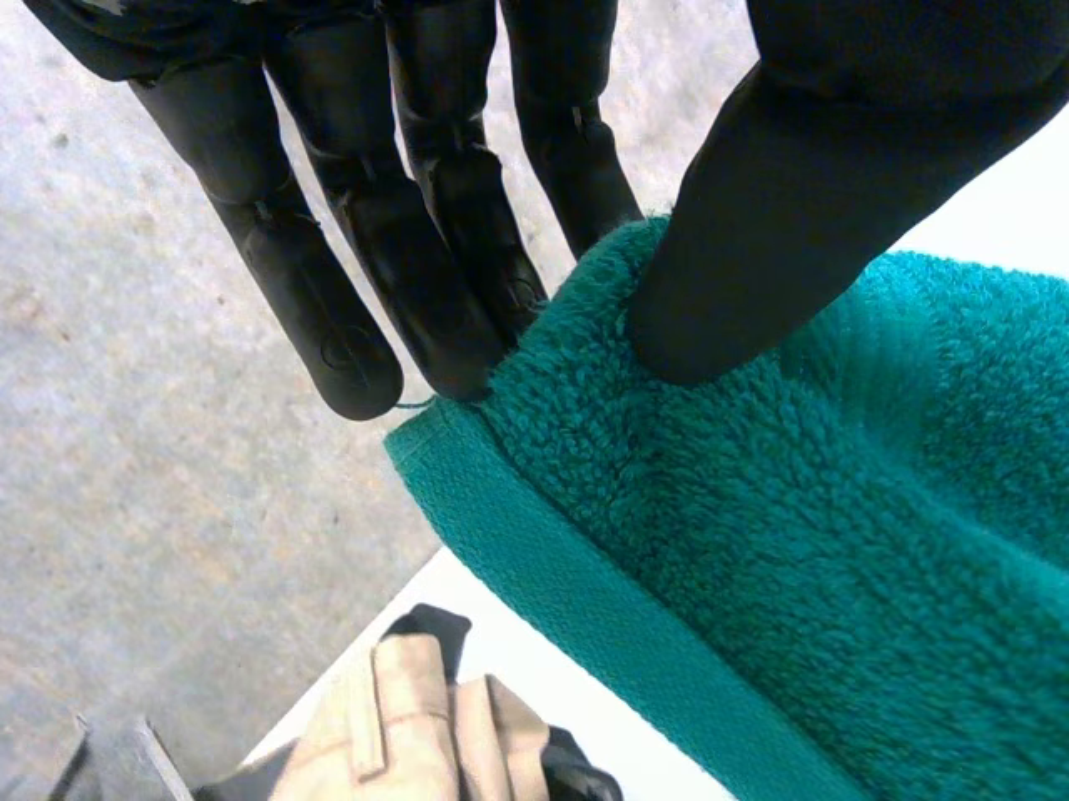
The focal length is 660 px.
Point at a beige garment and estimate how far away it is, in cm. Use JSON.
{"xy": [420, 735], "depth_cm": 26.6}
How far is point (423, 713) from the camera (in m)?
0.273
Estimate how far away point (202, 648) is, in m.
0.598
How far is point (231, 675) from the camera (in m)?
0.609
